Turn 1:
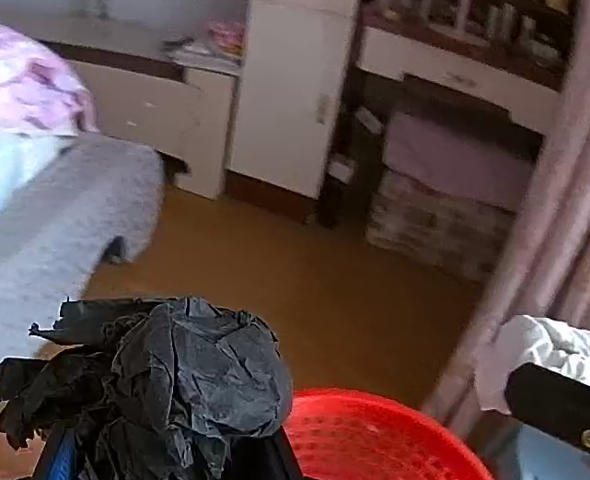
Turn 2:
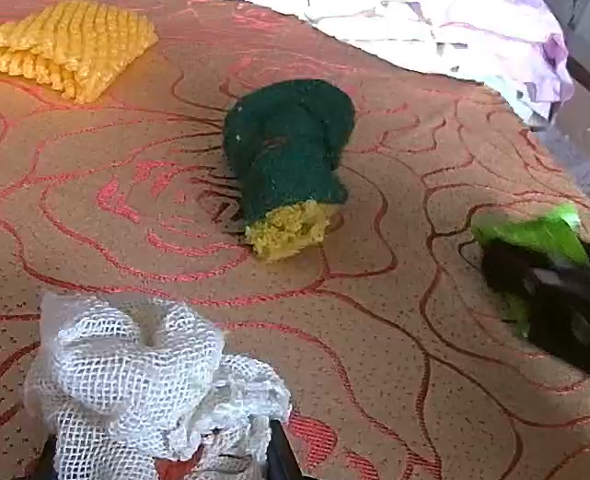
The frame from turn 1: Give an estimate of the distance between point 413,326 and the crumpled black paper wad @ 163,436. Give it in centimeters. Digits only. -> 133.2
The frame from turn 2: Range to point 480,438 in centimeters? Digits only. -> 16.2
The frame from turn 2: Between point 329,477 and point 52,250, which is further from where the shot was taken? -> point 52,250
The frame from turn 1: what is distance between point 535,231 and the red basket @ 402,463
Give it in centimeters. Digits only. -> 56.6
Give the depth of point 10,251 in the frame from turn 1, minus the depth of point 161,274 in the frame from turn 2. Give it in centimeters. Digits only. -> 70.8
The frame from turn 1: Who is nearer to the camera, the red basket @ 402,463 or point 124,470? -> point 124,470
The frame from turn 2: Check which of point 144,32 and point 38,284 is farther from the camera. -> point 144,32
